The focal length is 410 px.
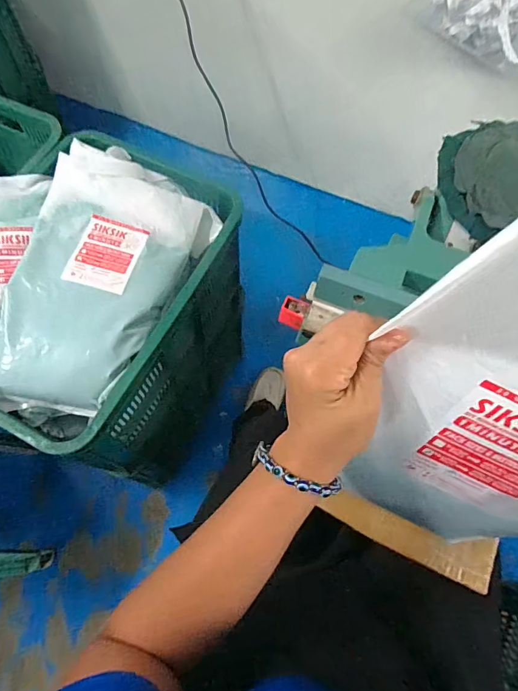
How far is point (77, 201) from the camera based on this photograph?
0.659 meters

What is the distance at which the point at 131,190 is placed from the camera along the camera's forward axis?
67.5cm

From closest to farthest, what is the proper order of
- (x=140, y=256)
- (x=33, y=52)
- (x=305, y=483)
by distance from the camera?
(x=305, y=483) < (x=140, y=256) < (x=33, y=52)

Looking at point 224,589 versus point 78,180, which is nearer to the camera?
point 224,589

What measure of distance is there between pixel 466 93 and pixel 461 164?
658 millimetres

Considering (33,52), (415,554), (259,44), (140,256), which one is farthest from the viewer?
(33,52)

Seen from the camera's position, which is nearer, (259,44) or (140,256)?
(140,256)

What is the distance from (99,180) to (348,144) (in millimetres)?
819

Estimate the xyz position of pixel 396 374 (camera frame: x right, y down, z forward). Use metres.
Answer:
(0.091, 0.020, 0.272)

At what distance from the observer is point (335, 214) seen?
4.379 feet

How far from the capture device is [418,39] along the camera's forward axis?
0.933m

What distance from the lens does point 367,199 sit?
4.356 ft

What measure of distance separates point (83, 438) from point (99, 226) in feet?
1.095

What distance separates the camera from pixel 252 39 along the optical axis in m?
1.058

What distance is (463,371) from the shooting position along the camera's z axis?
251 millimetres

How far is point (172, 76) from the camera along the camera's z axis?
1.329 meters

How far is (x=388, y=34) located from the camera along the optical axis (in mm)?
958

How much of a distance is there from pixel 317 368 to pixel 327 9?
3.473ft

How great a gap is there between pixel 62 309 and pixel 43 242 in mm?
127

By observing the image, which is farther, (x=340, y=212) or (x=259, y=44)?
(x=340, y=212)

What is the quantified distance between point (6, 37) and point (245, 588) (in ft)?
4.960

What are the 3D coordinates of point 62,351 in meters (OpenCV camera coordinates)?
(-0.275, 0.009, 0.561)

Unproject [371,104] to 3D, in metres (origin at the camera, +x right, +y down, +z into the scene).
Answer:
(0.294, -0.627, 1.106)
